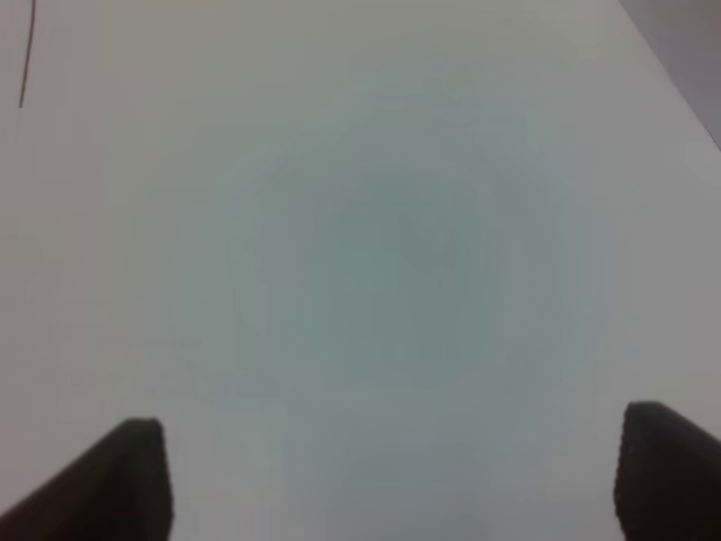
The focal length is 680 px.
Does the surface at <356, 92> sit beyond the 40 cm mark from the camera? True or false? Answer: True
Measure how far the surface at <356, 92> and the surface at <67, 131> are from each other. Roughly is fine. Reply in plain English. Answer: Just about 21 cm.
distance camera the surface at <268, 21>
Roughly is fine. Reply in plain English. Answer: 57 cm, roughly.
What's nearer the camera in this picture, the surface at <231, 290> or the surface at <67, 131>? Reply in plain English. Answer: It's the surface at <231, 290>.
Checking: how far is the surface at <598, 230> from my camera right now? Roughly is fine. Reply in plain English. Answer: Close to 43 cm.
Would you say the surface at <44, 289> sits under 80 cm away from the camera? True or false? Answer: True
